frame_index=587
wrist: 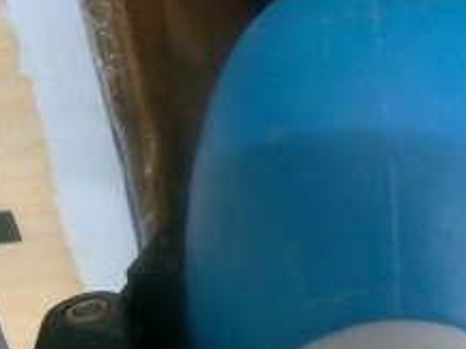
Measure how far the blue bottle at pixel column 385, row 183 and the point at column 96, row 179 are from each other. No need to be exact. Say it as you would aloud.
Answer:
Twenty-four centimetres.
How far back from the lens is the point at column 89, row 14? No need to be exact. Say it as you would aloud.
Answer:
Eight centimetres.
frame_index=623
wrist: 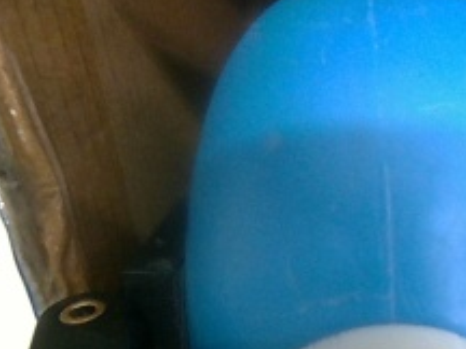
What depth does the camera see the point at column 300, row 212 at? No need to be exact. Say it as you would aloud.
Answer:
Seven centimetres.
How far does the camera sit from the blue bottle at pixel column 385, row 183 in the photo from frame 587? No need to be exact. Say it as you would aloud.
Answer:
Six centimetres.
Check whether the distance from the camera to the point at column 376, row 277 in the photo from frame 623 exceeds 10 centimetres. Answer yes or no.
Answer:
No.
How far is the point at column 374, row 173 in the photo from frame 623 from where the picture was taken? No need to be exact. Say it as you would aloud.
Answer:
Seven centimetres.
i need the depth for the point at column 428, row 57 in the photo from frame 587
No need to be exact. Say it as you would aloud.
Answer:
Seven centimetres.
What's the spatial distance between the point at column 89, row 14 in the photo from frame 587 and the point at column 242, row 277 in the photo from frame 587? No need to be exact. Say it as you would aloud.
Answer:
Five centimetres.
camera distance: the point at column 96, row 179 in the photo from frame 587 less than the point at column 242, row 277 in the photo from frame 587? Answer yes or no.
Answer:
No.
